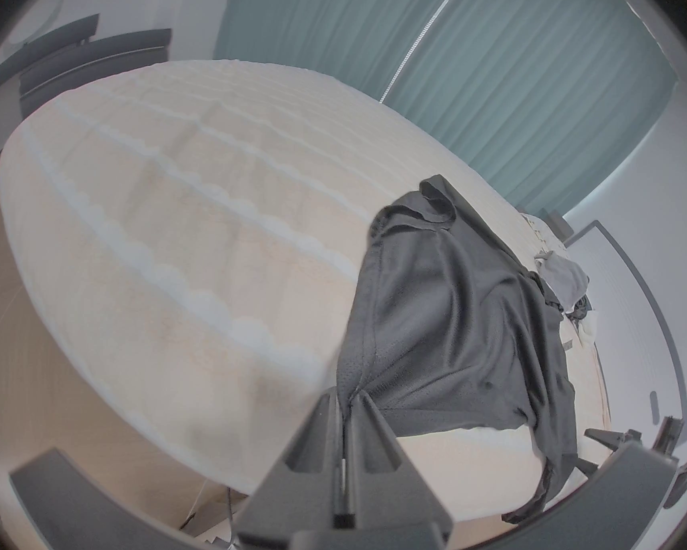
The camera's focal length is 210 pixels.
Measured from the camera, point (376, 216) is 194 mm away.
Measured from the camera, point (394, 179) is 291 mm away.
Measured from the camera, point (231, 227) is 131 mm away.
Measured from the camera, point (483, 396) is 135 mm away.
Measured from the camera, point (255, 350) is 101 mm away.
